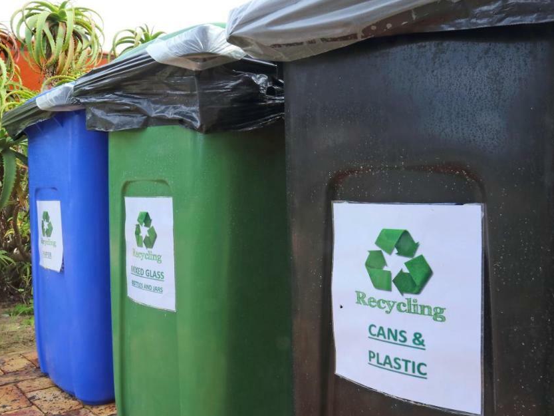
Question: Tell me the width of the white paper label located at [410, 301] in the real world. [meters] Use a full sentence.
Answer: From the image, the width of the white paper label located at [410, 301] is estimated at 0.23 meters.

Question: What would a ruler say the blue wheelie bin located at [69, 243] is, lengthwise (meters)? Use a full sentence.
Answer: The physical length of the blue wheelie bin located at [69, 243] comes to roughly 0.88 meters.

Question: I'd like to know which is nearer the camera: the white paper label located at [410, 301] or the blue wheelie bin located at [69, 243]. Use a full sentence.
Answer: Of the white paper label located at [410, 301] and the blue wheelie bin located at [69, 243], nearest the camera position is the white paper label.

